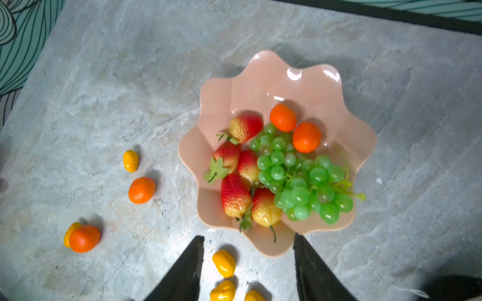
To reach the strawberry at [225, 158], the tangerine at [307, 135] would have to move horizontally in the image, toward the left.
Sliding the fruit bowl at [270, 83] over to the tangerine would move it in the image in this vertical direction: down.
From the camera's view, the hand is located, with respect to the fruit bowl at [270, 83], on the left.
